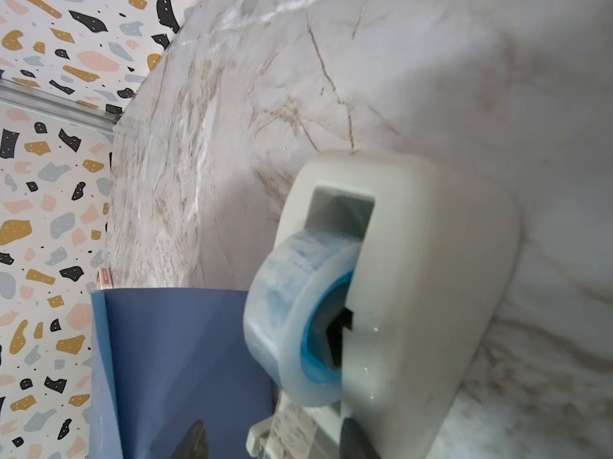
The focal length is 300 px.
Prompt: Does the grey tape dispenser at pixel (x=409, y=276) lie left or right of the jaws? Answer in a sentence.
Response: I'd say right.

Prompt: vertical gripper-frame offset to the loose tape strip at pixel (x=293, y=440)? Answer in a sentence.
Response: Shift 16 millimetres down to line up.

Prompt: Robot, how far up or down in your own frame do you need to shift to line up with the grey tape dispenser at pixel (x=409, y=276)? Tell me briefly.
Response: Approximately 54 millimetres up.

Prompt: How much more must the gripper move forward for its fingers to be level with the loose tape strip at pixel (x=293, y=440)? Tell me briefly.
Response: About 9 millimetres, forward only.

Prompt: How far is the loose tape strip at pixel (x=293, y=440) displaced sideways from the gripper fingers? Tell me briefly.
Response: Should be 8 millimetres right.

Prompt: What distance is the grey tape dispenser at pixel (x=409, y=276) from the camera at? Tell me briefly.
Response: Roughly 69 millimetres from the viewpoint.

